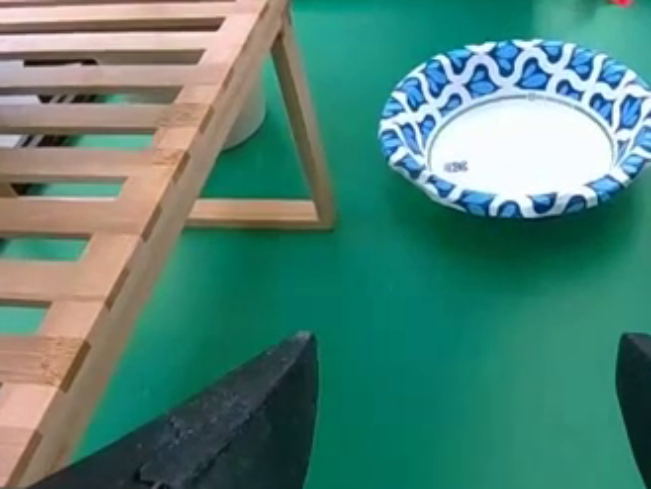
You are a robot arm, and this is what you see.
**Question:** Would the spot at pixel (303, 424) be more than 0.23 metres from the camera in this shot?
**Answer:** No

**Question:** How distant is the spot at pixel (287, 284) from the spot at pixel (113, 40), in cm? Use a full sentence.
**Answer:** The distance from the spot at pixel (113, 40) to the spot at pixel (287, 284) is 17.4 centimetres.

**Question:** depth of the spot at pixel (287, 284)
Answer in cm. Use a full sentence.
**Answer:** The spot at pixel (287, 284) is at a depth of 40.8 centimetres.

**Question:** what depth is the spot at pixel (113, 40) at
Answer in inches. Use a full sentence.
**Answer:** Relative to the camera, the spot at pixel (113, 40) sits at a depth of 11.8 inches.

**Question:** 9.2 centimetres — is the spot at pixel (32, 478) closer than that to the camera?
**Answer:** No

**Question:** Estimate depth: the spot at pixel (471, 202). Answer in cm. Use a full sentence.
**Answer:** Looking through the camera, the spot at pixel (471, 202) is about 36.3 centimetres away.

